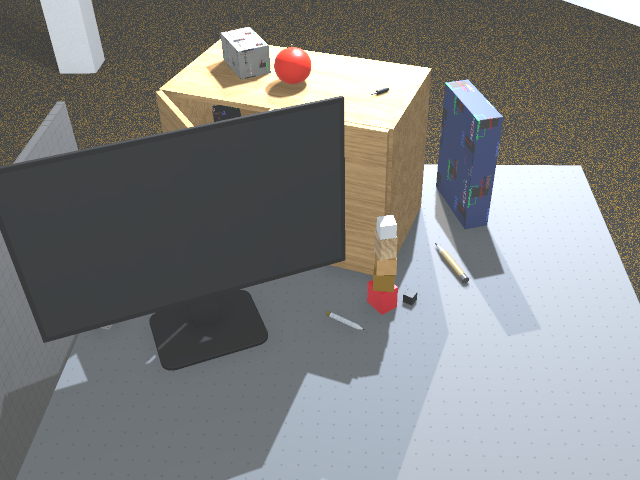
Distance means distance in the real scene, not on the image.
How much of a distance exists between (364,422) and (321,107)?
1.865ft

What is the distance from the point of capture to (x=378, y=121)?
4.587ft

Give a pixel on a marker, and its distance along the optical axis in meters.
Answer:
(453, 265), 1.599 meters

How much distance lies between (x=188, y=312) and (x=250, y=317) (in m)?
0.134

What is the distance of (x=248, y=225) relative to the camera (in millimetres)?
1361

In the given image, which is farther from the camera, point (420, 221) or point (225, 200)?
point (420, 221)

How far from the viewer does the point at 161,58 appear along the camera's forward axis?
4.339 metres

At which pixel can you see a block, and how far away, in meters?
(385, 247), 1.407 meters

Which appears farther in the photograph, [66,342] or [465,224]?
[66,342]

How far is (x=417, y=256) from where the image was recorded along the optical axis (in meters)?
1.651

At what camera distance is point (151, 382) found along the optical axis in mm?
1379

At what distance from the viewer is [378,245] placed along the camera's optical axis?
1.417 meters

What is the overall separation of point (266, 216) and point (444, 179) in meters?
0.609

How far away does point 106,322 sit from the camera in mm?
1372

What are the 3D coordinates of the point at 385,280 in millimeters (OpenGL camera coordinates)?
(133, -82, -1458)

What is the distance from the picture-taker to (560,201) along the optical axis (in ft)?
5.918

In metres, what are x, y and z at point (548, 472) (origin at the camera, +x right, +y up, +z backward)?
(0.383, -0.389, -1.203)

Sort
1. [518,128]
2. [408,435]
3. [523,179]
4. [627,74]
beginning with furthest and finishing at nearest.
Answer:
[627,74] → [518,128] → [523,179] → [408,435]

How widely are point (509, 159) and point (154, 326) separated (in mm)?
2304
